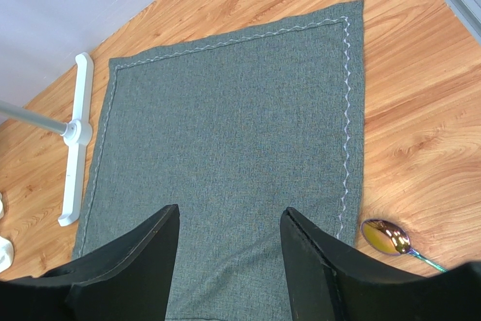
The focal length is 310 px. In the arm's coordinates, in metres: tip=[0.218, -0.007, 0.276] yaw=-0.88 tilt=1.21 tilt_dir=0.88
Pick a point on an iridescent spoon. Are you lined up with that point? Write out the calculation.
Iridescent spoon: at (385, 235)
Going straight down, the gripper lands at: (331, 243)
Offset right in the picture ≈ 0.061 m
Offset up in the picture ≈ 0.004 m
Picture right, in the arm's axes = (cos(yaw), sin(yaw)) = (cos(-0.88), sin(-0.88)) = (0.637, -0.771)
Picture up, in the arm's axes = (-sin(yaw), cos(yaw)) = (0.771, 0.637)
Move = offset right × picture right + offset up × picture up = 0.061 × (0.637, -0.771) + 0.004 × (0.771, 0.637) = (0.042, -0.044) m
New position = tip + move = (0.218, -0.007) + (0.042, -0.044) = (0.260, -0.051) m
Distance to move = √(0.042² + (-0.044)²) = 0.061 m
Lined up (within 0.02 m)? 0.061 ≥ 0.02, so no
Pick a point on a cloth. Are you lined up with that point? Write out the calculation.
Cloth: at (230, 134)
Going straight down, the gripper lands at: (331, 243)
Offset right in the picture ≈ -0.135 m
Offset up in the picture ≈ 0.166 m
Picture right, in the arm's axes = (cos(yaw), sin(yaw)) = (cos(-0.88), sin(-0.88)) = (0.637, -0.771)
Picture up, in the arm's axes = (-sin(yaw), cos(yaw)) = (0.771, 0.637)
Move = offset right × picture right + offset up × picture up = -0.135 × (0.637, -0.771) + 0.166 × (0.771, 0.637) = (0.042, 0.210) m
New position = tip + move = (0.218, -0.007) + (0.042, 0.210) = (0.260, 0.203) m
Distance to move = √(0.042² + 0.210²) = 0.214 m
Lined up (within 0.02 m)? 0.214 ≥ 0.02, so no
